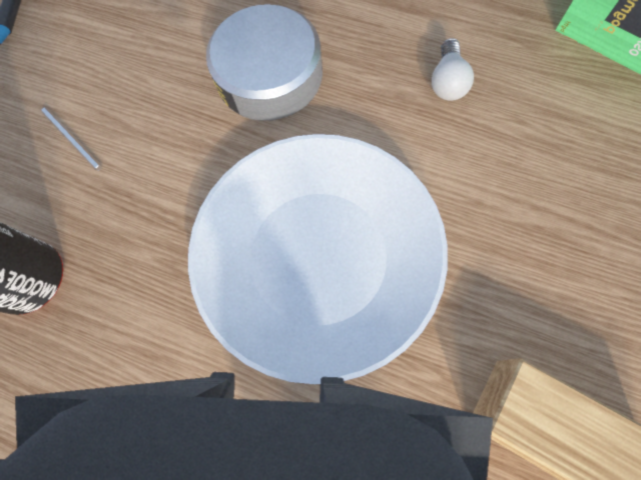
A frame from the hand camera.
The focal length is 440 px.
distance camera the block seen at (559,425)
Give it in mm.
Roughly 225 mm.
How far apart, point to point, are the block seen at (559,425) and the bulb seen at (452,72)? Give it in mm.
Roughly 233 mm.
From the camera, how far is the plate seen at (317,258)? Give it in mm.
Roughly 298 mm.
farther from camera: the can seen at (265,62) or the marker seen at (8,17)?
The marker.
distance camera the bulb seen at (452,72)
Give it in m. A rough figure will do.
Roughly 0.31 m.
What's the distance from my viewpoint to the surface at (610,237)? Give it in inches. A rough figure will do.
Roughly 12 in.
